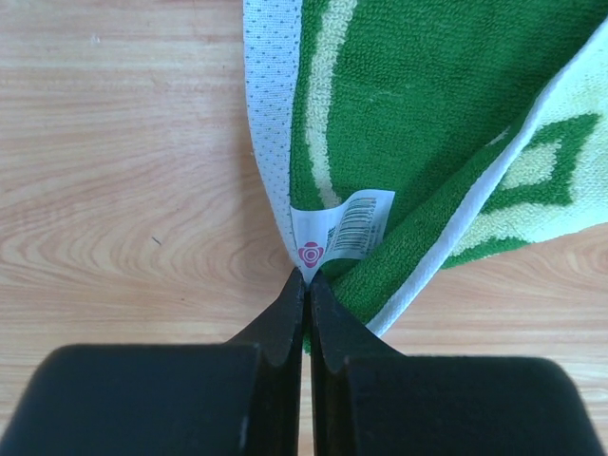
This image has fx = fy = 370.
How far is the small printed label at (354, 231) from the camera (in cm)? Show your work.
Physical span: about 3.5 cm
Edge pixels: (296, 246), (386, 223)
Apparent span = sqrt((386 - 296)^2 + (246 - 223)^2) = 93 px
Depth = focal length * physical span / apparent span = 370 * 3.5 / 93 = 13.9 cm
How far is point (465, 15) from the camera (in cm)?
10.8
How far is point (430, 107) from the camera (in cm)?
12.1
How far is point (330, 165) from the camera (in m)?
0.13
